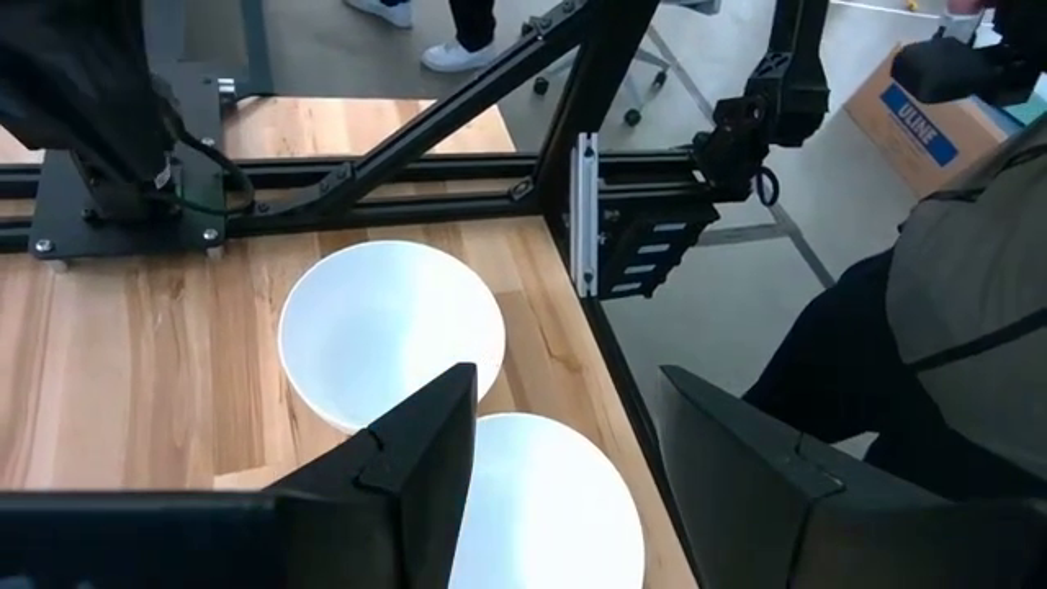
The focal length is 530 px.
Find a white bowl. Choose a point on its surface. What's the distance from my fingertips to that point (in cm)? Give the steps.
Where the fingertips would meet: pixel (576, 391), depth ≈ 11.0 cm
White bowl: pixel (390, 316), depth ≈ 41.7 cm
Forward = object depth - fingertip depth = 41.7 - 11.0 = 30.7 cm
Right of the fingertips ≈ -11.8 cm
Down from the fingertips ≈ -0.5 cm
Distance = sqrt(forward^2 + right^2 + down^2) = sqrt(30.7^2 + (-11.8)^2 + (-0.5)^2) = 32.9 cm
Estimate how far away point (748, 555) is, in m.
0.072
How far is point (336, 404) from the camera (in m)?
0.374
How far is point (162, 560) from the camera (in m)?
0.035
